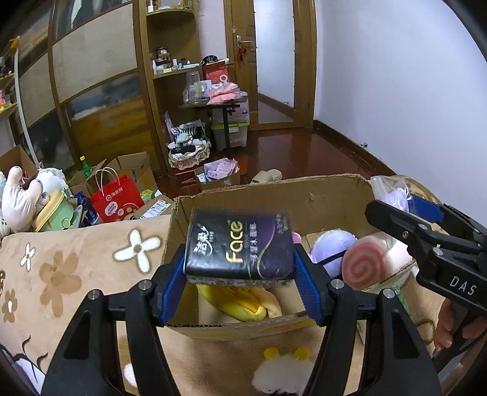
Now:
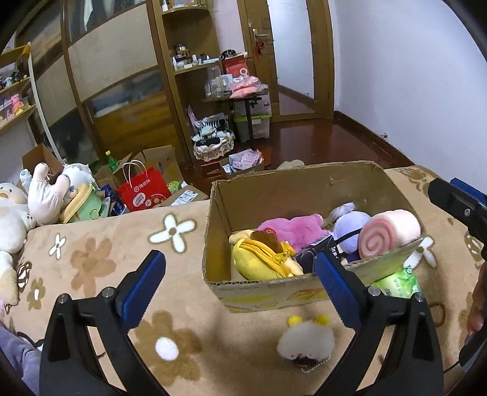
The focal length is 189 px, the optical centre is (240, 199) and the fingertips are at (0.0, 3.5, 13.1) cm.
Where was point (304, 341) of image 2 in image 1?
[282, 377]
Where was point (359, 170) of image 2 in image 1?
[342, 184]
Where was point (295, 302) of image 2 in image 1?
[270, 333]
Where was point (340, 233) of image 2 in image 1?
[320, 256]
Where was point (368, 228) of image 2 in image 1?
[354, 251]
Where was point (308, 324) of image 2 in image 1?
[286, 359]
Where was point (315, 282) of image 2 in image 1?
[292, 320]
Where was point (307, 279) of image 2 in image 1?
[280, 319]
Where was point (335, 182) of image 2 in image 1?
[315, 198]
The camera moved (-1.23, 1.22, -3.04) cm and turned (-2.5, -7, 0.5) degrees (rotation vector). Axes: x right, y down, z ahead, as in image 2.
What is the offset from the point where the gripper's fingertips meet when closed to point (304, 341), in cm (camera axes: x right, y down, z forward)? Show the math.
In image 1: (282, 377)
Lens distortion: too large to triangulate
Depth by eye ≈ 14.0 cm
Right of the camera ≈ 6.3 cm
Down from the camera ≈ 14.3 cm
From the fingertips = (right, down, depth) − fingertips = (6.3, 14.3, 14.0) − (0.0, 3.5, 13.1) = (6.3, 10.8, 0.9) cm
Between the fingers? no
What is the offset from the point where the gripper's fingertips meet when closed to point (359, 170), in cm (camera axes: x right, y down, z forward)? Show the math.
In image 1: (342, 184)
Lens distortion: too large to triangulate
Depth by eye ≈ 23.6 cm
Right of the camera ≈ 17.5 cm
Down from the camera ≈ -4.3 cm
From the fingertips = (right, down, depth) − fingertips = (17.5, -4.3, 23.6) − (0.0, 3.5, 13.1) = (17.5, -7.8, 10.5) cm
Between the fingers? no
